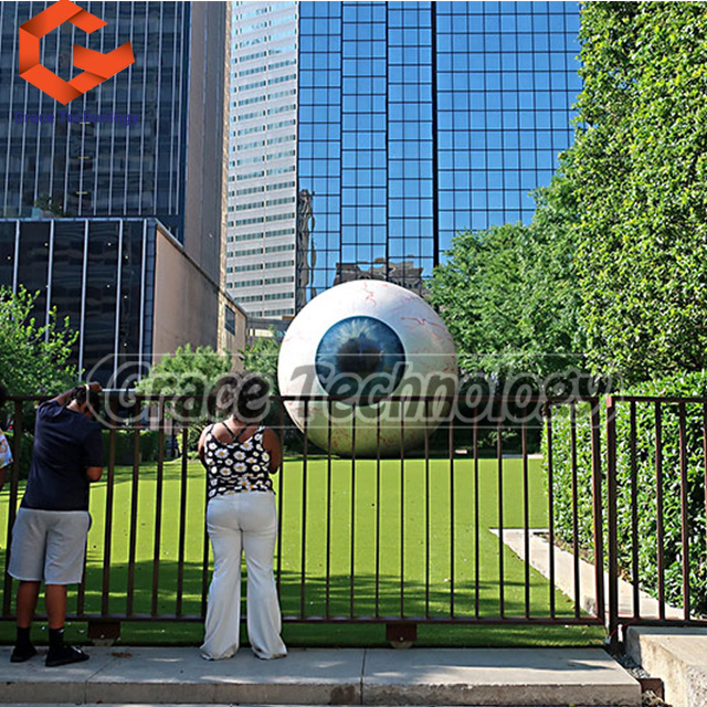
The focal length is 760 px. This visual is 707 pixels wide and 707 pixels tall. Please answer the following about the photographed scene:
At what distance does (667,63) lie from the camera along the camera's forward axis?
24.9 ft

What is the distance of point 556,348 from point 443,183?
1959 inches

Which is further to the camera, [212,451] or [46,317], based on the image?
[46,317]

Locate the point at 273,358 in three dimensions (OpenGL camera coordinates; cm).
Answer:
(-485, -30, -4619)

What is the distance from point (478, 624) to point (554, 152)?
7570 cm

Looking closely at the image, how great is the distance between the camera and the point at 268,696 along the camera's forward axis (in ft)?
15.3

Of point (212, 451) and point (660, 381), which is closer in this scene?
point (212, 451)

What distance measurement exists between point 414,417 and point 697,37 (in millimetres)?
15382

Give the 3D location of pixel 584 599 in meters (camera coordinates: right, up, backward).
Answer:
(1.91, -2.03, -6.30)

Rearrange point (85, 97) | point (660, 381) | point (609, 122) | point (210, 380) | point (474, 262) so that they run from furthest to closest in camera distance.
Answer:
point (85, 97) → point (474, 262) → point (210, 380) → point (609, 122) → point (660, 381)

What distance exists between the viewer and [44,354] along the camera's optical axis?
105 ft

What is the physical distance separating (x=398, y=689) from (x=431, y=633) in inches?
47.0

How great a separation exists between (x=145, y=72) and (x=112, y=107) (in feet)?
14.3

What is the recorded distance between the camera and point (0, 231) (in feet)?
176

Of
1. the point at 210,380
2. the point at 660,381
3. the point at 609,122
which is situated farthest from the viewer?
the point at 210,380

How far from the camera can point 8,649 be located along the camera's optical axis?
542 cm

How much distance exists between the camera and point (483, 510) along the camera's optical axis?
11.9m

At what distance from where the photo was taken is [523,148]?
248 ft

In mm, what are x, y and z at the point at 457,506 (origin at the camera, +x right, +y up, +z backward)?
(1652, -2421, -12078)

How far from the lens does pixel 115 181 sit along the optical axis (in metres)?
68.1

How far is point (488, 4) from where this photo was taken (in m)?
78.6

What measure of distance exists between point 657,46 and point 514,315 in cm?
2687
